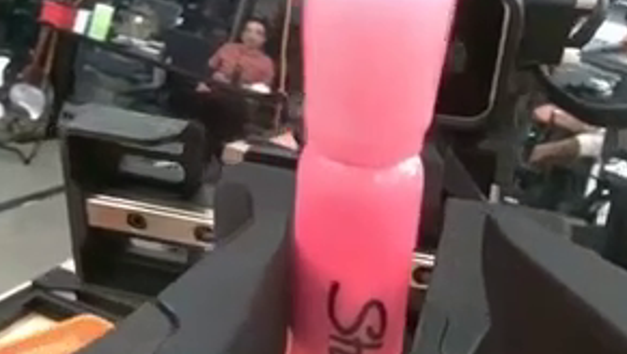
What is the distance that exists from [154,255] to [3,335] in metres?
0.53

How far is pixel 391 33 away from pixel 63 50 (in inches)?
193.73

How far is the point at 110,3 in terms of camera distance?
4.81 metres

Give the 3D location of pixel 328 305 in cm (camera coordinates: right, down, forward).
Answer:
(0.2, 1.8, 9.8)

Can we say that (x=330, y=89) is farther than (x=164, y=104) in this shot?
No

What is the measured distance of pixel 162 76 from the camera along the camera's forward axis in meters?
4.63

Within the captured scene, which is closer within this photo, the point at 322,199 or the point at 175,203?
the point at 322,199

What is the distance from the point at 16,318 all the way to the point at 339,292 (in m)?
0.69

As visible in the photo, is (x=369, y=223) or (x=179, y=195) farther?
(x=179, y=195)

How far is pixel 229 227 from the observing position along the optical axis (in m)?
0.17

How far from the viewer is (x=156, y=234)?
0.656 feet

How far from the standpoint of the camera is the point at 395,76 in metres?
0.09

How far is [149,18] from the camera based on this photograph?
482.0 cm

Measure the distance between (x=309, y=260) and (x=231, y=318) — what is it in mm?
26

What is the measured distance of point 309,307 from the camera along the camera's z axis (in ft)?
0.33

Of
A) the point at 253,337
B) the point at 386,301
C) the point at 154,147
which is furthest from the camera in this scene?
the point at 154,147

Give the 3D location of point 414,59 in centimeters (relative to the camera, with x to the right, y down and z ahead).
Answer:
(1.3, -1.5, 8.6)

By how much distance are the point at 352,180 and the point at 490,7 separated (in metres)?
0.09

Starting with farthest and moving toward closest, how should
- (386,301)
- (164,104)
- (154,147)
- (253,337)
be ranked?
(164,104) > (154,147) > (386,301) > (253,337)

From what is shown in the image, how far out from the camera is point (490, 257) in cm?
10.6

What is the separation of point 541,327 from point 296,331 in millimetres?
34

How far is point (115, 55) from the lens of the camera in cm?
462.3

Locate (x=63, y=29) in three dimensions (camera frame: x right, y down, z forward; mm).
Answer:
(-1653, -980, 4591)
